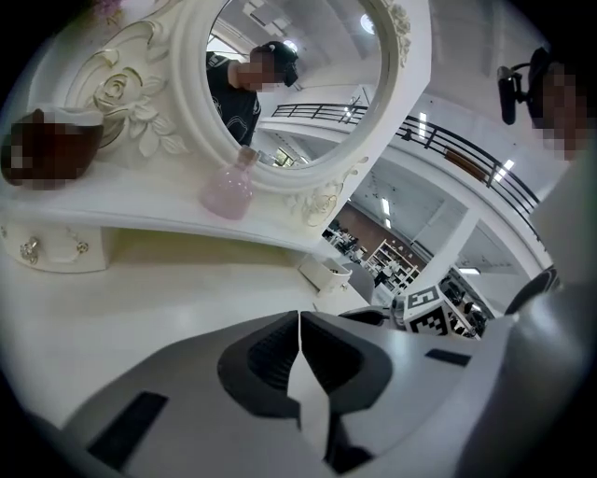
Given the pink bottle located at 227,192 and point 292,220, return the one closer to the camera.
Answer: pink bottle located at 227,192
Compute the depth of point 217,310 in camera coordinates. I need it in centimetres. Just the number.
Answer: 16.7
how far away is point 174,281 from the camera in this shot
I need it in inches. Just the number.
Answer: 6.1
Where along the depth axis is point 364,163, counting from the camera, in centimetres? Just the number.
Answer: 41.7
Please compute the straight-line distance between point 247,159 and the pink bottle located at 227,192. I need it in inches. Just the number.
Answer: 2.3
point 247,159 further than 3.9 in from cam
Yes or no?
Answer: Yes.
